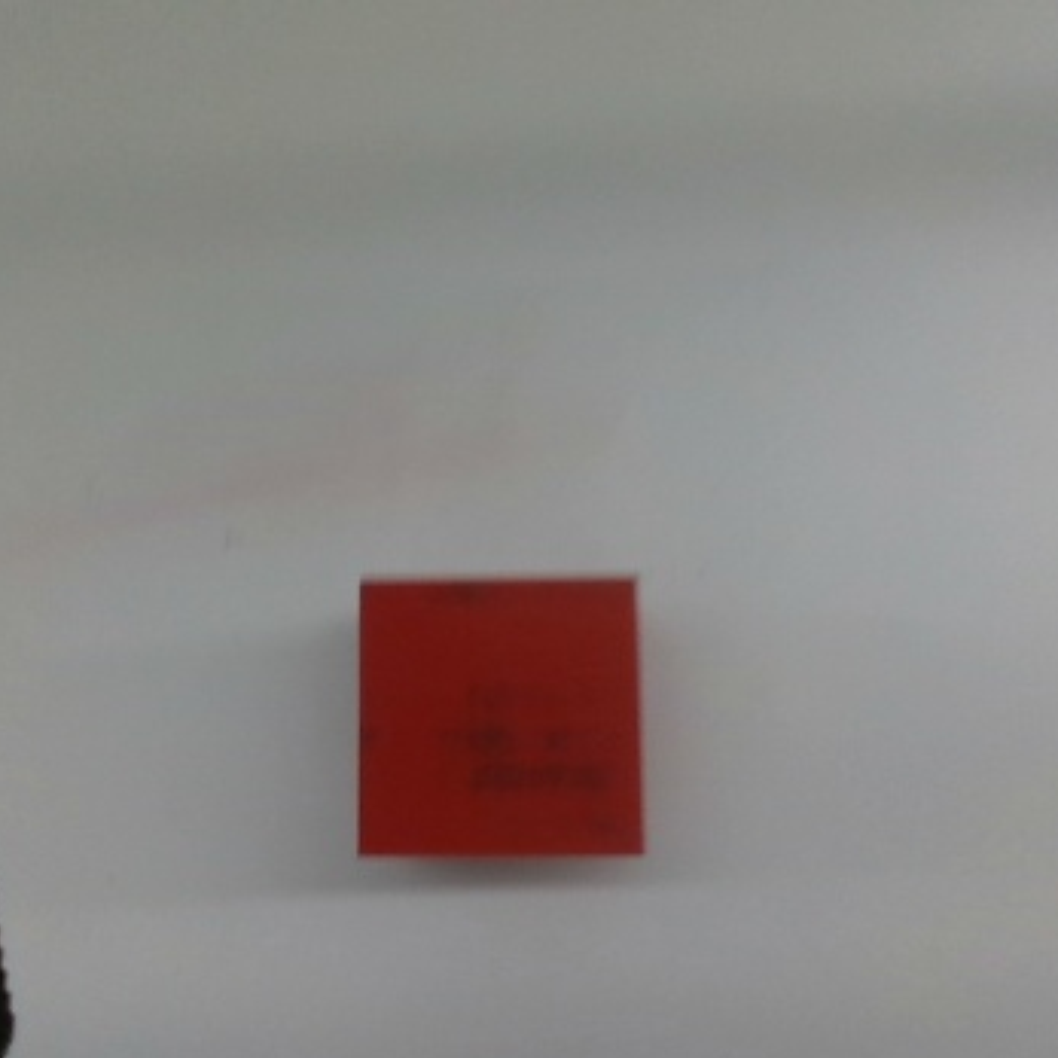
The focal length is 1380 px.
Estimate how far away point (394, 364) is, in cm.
30.1
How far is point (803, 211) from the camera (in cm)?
30.1
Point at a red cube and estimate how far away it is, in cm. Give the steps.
Location: (501, 718)
Edges: (358, 718), (638, 718)
Size in the image = 638 − 358 = 280 px
Real size ≈ 5.3 cm
Depth = focal length × real size ÷ size in the image = 1380 × 5.3 ÷ 280 = 26.1 cm
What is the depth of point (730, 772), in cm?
29.0
